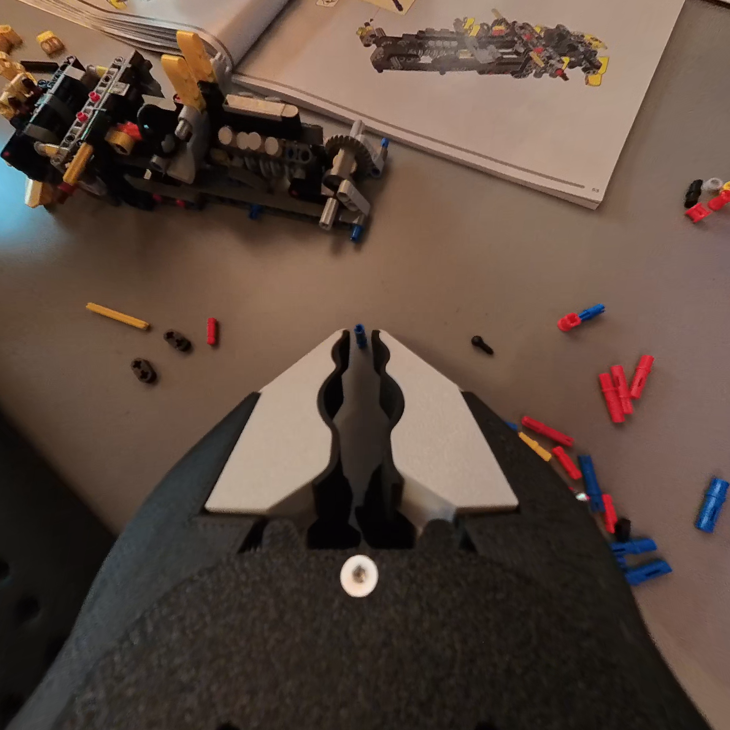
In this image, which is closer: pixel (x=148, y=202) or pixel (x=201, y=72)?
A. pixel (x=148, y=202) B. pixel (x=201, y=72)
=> B.
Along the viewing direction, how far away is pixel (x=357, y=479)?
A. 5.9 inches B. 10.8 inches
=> A.
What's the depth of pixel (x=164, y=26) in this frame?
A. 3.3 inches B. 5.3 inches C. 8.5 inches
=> C.
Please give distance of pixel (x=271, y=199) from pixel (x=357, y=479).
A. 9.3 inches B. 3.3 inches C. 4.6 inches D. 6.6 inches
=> D.
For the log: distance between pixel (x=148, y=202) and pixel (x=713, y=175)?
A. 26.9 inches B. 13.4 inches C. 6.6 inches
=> B.
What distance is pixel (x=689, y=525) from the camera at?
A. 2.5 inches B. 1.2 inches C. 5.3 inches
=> C.
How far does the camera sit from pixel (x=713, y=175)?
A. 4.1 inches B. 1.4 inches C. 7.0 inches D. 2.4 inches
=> C.
